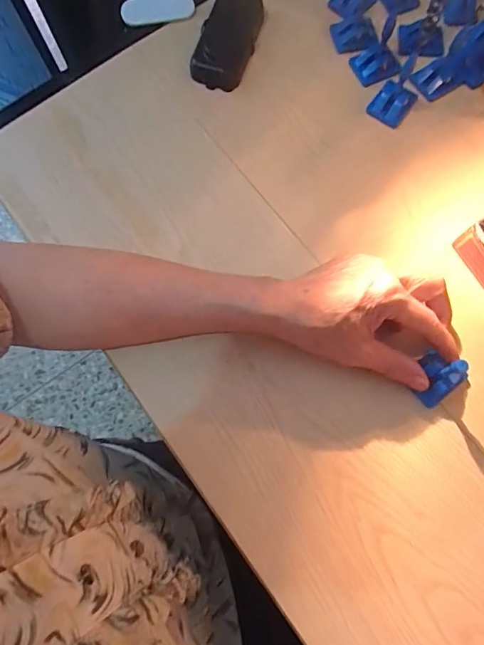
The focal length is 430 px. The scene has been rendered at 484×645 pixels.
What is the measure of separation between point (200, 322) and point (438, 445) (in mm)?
213

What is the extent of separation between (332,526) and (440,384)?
5.46 inches

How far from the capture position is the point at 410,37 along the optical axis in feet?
1.473

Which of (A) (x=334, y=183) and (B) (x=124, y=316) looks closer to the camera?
(B) (x=124, y=316)

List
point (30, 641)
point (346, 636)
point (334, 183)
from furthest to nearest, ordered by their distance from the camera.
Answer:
point (334, 183), point (346, 636), point (30, 641)

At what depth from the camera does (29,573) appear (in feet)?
0.700

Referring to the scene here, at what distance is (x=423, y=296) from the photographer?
338 millimetres

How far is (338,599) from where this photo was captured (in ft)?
1.034

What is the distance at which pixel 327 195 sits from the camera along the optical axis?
0.407 metres

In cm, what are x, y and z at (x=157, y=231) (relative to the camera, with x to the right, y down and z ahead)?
(-7.7, -8.3, 39.3)

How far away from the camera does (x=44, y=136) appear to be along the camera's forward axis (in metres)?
0.413

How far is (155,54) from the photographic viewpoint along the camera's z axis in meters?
0.432

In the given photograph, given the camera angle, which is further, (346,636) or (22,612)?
(346,636)

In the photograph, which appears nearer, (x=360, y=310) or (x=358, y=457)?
(x=360, y=310)

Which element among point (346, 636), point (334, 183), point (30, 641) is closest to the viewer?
point (30, 641)

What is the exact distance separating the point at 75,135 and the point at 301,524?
401 mm

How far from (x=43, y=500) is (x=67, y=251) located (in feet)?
0.574

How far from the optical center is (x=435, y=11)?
1.467ft

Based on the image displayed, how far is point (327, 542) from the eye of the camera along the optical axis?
32.5 centimetres

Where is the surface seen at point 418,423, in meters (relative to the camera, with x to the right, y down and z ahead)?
(0.143, 0.082, 0.348)

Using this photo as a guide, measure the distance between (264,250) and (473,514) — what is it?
0.268m

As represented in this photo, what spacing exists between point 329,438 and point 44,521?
8.29 inches

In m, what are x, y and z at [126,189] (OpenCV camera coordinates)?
(-0.109, -0.126, 0.405)
